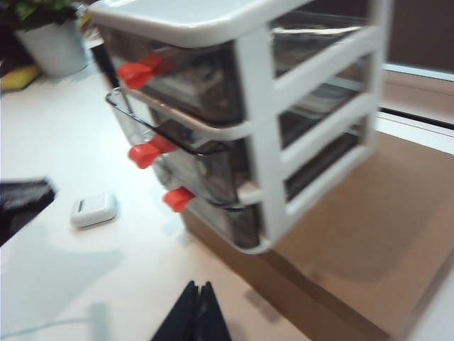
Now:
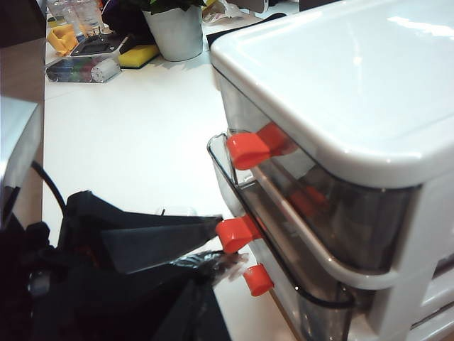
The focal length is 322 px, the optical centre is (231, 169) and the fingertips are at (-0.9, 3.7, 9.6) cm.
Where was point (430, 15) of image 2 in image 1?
out of view
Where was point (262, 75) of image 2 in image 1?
[133, 9]
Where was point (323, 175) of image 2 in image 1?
[184, 58]
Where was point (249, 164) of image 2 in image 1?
[139, 83]
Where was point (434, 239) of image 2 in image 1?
[264, 91]
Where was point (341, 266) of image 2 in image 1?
[216, 128]
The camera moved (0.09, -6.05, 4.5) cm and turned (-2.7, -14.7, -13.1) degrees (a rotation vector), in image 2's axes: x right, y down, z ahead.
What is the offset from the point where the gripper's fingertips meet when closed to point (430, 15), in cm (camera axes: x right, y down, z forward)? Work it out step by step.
In image 1: out of view, so can't triangulate
Depth by eye ≈ 15.4 cm
Right of the camera = (x − centre x) × depth / focal length = (430 − 231) × 15.4 / 322 = 9.5 cm
Down from the camera = (y − centre y) × depth / focal length = (15 − 169) × 15.4 / 322 = -7.4 cm
Offset = (right, down, depth) − fingertips = (9.5, -7.4, 15.4) − (-0.9, 3.7, 9.6) = (10.4, -11.1, 5.8) cm
If I closed now, would that point be between the fingertips? no
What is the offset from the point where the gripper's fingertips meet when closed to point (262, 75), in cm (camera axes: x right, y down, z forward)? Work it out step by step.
In image 1: (133, 9)
Lens distortion: small
Without the rotation = (133, 9) rotated by (2.7, 14.7, 13.1) degrees = (256, -14)
Parallax in y = -14 − 75 = -89 px
Pixels from centre = -14 − 169 = -183 px
Depth = (focal length × move down − pixels from centre × move ahead) / parallax = (322 × (-6.05) − (-183) × 4.5) / (-89) = (-1948.1 − (-823.5)) / (-89) = -1124.6 / (-89) = 12.6 cm
Right of the camera = (x − centre x) × depth / focal length = (262 − 231) × 12.6 / 322 = 1.2 cm
Down from the camera = (y − centre y) × depth / focal length = (75 − 169) × 12.6 / 322 = -3.7 cm
Offset = (right, down, depth) − fingertips = (1.2, -3.7, 12.6) − (-0.9, 3.7, 9.6) = (2.1, -7.4, 3.0) cm
If I closed now, would that point be between the fingertips? no
